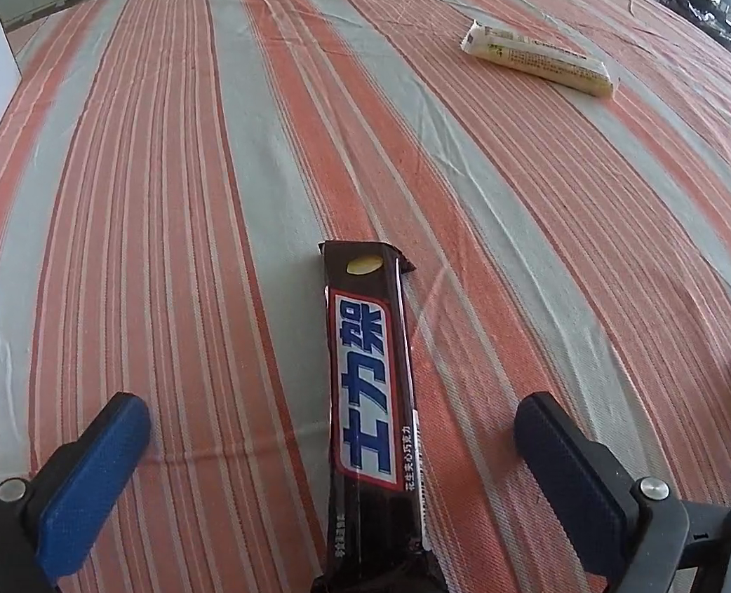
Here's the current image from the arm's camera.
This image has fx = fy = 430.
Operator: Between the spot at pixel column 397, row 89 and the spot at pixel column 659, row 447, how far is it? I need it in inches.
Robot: It's about 7.8 inches.
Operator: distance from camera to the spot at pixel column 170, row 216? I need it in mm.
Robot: Maybe 149 millimetres.
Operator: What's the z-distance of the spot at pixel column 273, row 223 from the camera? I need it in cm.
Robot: The camera is 15.0 centimetres from the spot at pixel column 273, row 223.
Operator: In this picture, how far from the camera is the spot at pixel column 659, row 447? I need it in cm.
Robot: Its depth is about 11.1 centimetres.
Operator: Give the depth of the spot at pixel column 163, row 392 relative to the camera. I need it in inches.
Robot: 4.5 inches from the camera.
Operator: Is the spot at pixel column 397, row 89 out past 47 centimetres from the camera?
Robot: Nope
